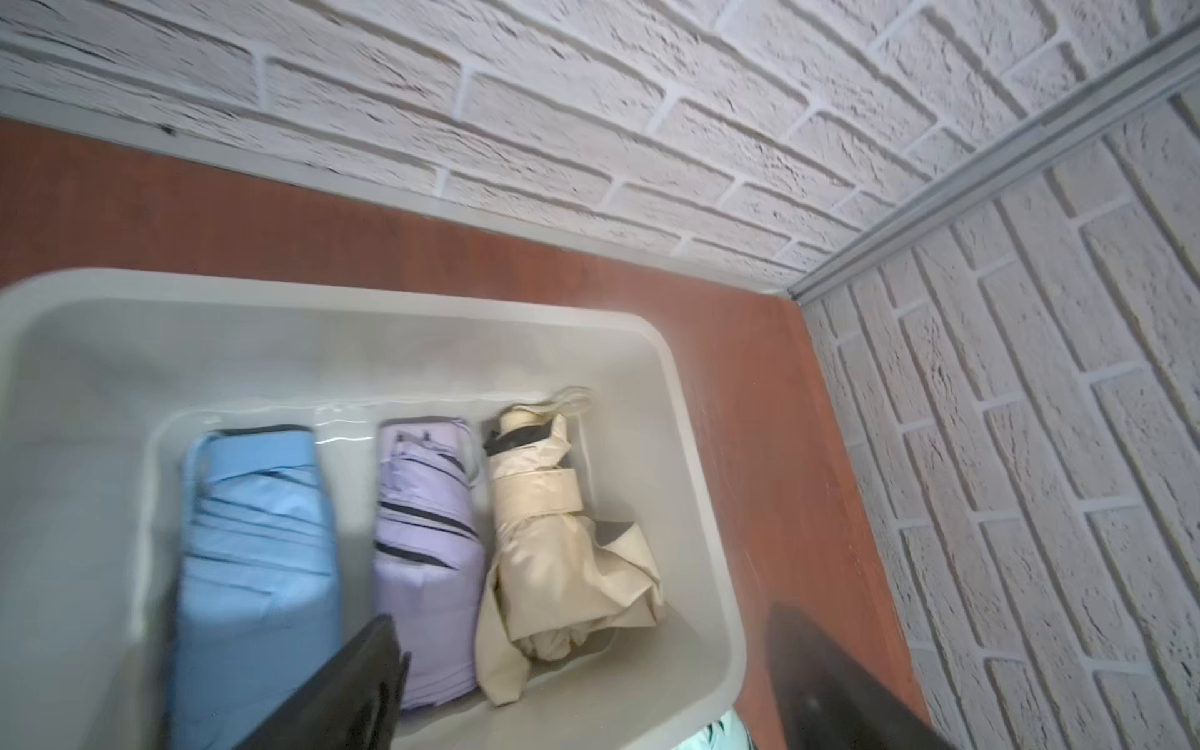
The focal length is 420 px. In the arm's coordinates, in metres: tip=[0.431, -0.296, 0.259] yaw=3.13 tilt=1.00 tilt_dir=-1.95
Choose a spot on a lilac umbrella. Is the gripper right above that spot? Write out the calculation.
Lilac umbrella: pixel (422, 552)
Where the gripper would land: (429, 607)
Gap right in the image ≈ -0.008 m
Gap up in the image ≈ 0.030 m
Image right, in the arm's axes = (cos(yaw), sin(yaw)) = (cos(3.13), sin(3.13)) = (-1.000, 0.012)
Image up, in the arm's axes = (-sin(yaw), cos(yaw)) = (-0.012, -1.000)
Move = gap right × image right + gap up × image up = -0.008 × (-1.000, 0.012) + 0.030 × (-0.012, -1.000) = (0.008, -0.030) m
Goal = tip + move = (0.431, -0.296) + (0.008, -0.030) = (0.439, -0.326) m
Distance to move = √(0.008² + (-0.030)²) = 0.031 m
Lined up (within 0.02 m)? 0.031 ≥ 0.02, so no
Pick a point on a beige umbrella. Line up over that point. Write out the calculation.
Beige umbrella: pixel (552, 552)
Where the gripper would land: (429, 607)
Gap right in the image ≈ 0.068 m
Gap up in the image ≈ 0.030 m
Image right, in the arm's axes = (cos(yaw), sin(yaw)) = (cos(3.13), sin(3.13)) = (-1.000, 0.012)
Image up, in the arm's axes = (-sin(yaw), cos(yaw)) = (-0.012, -1.000)
Move = gap right × image right + gap up × image up = 0.068 × (-1.000, 0.012) + 0.030 × (-0.012, -1.000) = (-0.068, -0.029) m
Goal = tip + move = (0.431, -0.296) + (-0.068, -0.029) = (0.363, -0.325) m
Distance to move = √((-0.068)² + (-0.029)²) = 0.074 m
Lined up already (within 0.02 m)? 0.074 ≥ 0.02, so no
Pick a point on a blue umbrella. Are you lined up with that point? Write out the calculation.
Blue umbrella: pixel (259, 552)
Where the gripper would land: (429, 607)
Gap right in the image ≈ -0.092 m
Gap up in the image ≈ 0.027 m
Image right, in the arm's axes = (cos(yaw), sin(yaw)) = (cos(3.13), sin(3.13)) = (-1.000, 0.012)
Image up, in the arm's axes = (-sin(yaw), cos(yaw)) = (-0.012, -1.000)
Move = gap right × image right + gap up × image up = -0.092 × (-1.000, 0.012) + 0.027 × (-0.012, -1.000) = (0.092, -0.028) m
Goal = tip + move = (0.431, -0.296) + (0.092, -0.028) = (0.523, -0.324) m
Distance to move = √(0.092² + (-0.028)²) = 0.096 m
Lined up (within 0.02 m)? 0.096 ≥ 0.02, so no
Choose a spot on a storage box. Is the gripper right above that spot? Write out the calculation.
Storage box: pixel (708, 519)
Where the gripper would land: (429, 607)
Gap right in the image ≈ 0.131 m
Gap up in the image ≈ 0.044 m
Image right, in the arm's axes = (cos(yaw), sin(yaw)) = (cos(3.13), sin(3.13)) = (-1.000, 0.012)
Image up, in the arm's axes = (-sin(yaw), cos(yaw)) = (-0.012, -1.000)
Move = gap right × image right + gap up × image up = 0.131 × (-1.000, 0.012) + 0.044 × (-0.012, -1.000) = (-0.132, -0.042) m
Goal = tip + move = (0.431, -0.296) + (-0.132, -0.042) = (0.299, -0.338) m
Distance to move = √((-0.132)² + (-0.042)²) = 0.139 m
Lined up (within 0.02 m)? 0.139 ≥ 0.02, so no
